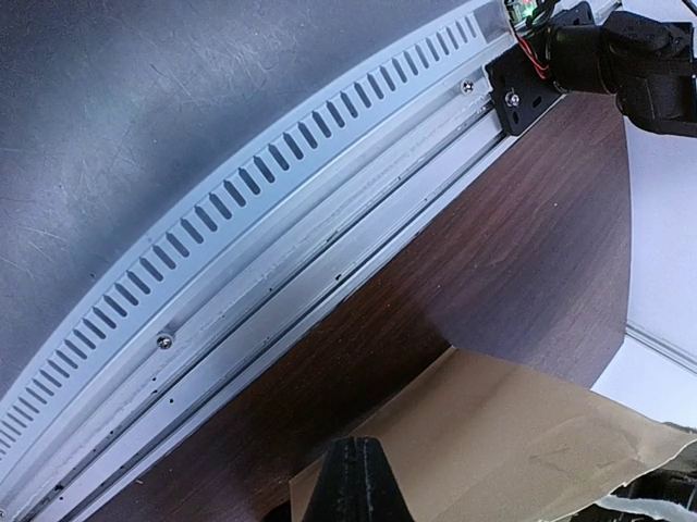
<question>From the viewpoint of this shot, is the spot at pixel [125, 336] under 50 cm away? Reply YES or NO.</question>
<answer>YES</answer>
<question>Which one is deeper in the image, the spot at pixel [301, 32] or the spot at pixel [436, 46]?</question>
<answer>spot at pixel [436, 46]</answer>
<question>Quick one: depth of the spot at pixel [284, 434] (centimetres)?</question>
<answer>29.0</answer>
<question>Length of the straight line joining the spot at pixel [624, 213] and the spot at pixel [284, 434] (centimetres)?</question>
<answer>56.5</answer>
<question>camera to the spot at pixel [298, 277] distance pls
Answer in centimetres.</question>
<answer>24.3</answer>
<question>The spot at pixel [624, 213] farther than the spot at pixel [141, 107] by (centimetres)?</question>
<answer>31.3</answer>
